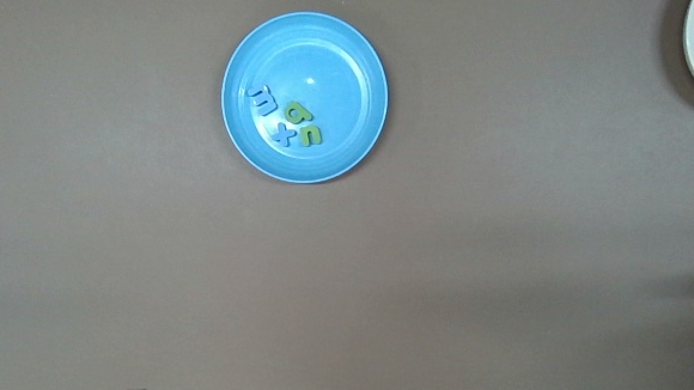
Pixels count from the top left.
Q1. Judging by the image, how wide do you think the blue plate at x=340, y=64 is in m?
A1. 0.201

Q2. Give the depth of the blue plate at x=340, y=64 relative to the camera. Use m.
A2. 0.562

